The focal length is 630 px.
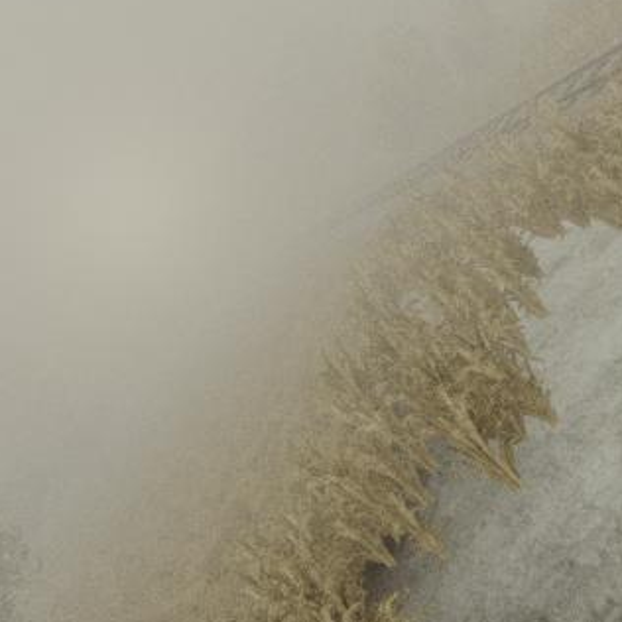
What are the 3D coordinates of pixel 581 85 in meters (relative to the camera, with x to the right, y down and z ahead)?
(7.30, -6.11, 16.24)

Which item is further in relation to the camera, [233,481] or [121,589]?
[121,589]

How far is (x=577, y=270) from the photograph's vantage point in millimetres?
11821

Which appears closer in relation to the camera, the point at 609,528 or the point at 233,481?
the point at 609,528

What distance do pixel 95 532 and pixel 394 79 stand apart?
32259 millimetres

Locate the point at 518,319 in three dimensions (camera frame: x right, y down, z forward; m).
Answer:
(3.90, 0.06, 12.15)

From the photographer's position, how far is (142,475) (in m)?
34.6

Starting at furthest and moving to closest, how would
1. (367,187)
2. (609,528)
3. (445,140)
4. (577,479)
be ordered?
1. (367,187)
2. (445,140)
3. (577,479)
4. (609,528)

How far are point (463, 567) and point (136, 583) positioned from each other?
14091 mm

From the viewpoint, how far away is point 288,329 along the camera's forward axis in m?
29.2

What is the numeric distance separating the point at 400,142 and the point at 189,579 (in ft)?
109

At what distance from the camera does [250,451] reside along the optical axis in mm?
19084

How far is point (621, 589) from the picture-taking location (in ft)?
22.1

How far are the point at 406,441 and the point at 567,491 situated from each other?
9.01ft

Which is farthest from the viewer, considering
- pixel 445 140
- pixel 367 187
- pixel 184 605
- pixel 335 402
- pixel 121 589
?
pixel 367 187

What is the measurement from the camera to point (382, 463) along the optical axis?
1003cm

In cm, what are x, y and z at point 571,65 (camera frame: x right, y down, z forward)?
(912, -860, 2092)

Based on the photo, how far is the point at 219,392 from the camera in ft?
105

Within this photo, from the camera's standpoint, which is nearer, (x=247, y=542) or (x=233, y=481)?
(x=247, y=542)
